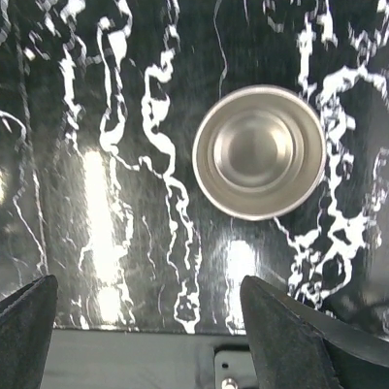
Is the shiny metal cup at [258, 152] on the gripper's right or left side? right
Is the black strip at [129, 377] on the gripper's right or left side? left
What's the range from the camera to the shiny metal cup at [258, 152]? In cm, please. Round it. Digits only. 30
